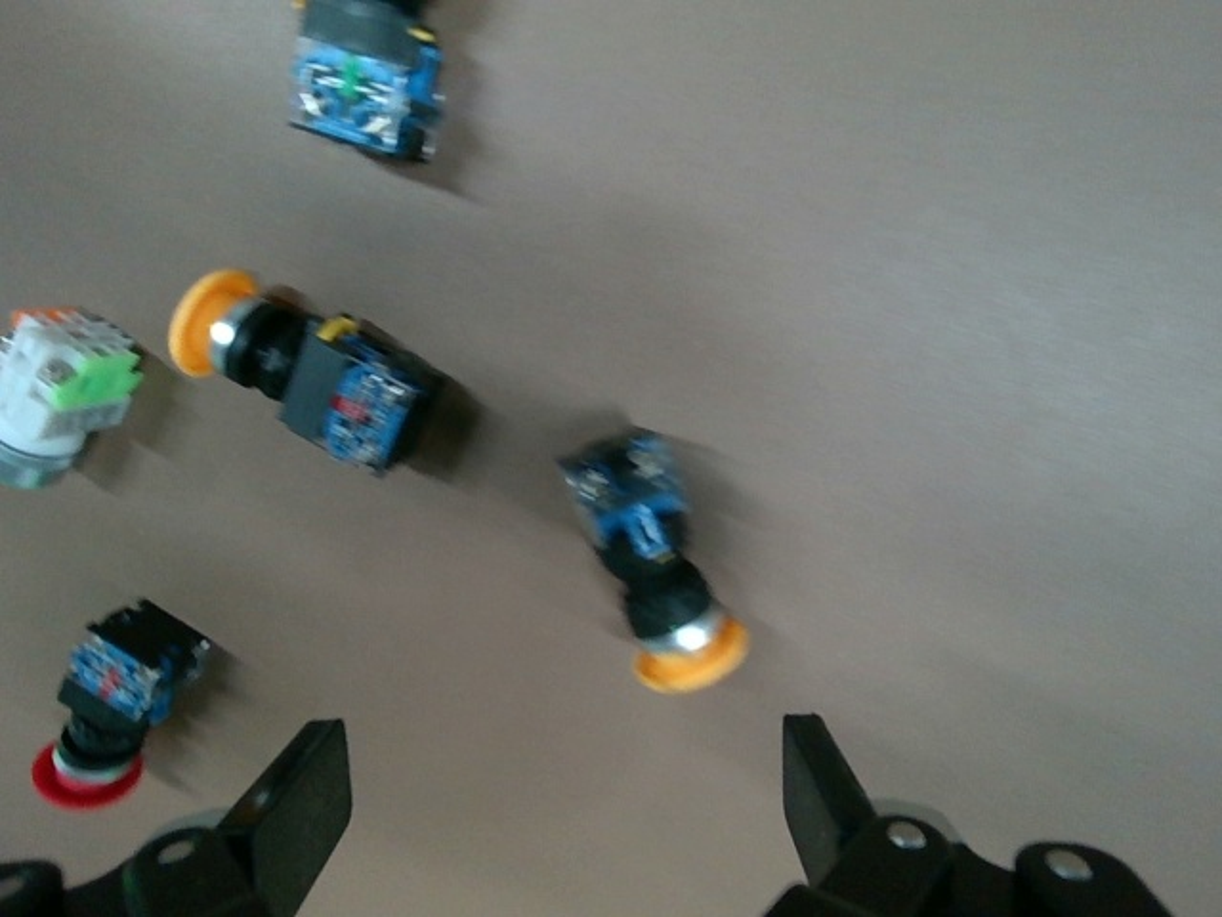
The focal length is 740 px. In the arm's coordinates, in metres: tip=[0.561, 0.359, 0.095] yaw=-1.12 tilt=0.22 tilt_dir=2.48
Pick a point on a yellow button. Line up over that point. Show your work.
Yellow button: at (653, 554)
Going straight down, the gripper lands at: (623, 606)
Gap right in the picture ≈ 0.010 m
Gap up in the picture ≈ 0.019 m
Picture right, in the arm's axes = (cos(yaw), sin(yaw)) = (cos(-1.12), sin(-1.12)) = (0.436, -0.900)
Picture up, in the arm's axes = (-sin(yaw), cos(yaw)) = (0.900, 0.436)
Move = gap right * picture right + gap up * picture up = 0.010 * (0.436, -0.900) + 0.019 * (0.900, 0.436) = (0.021, -0.001) m
Target = tip + move = (0.561, 0.359) + (0.021, -0.001) = (0.582, 0.358) m
Distance to move = sqrt(0.021^2 + (-0.001)^2) = 0.021 m
Already lined up (within 0.02 m)? 0.021 >= 0.02, so no
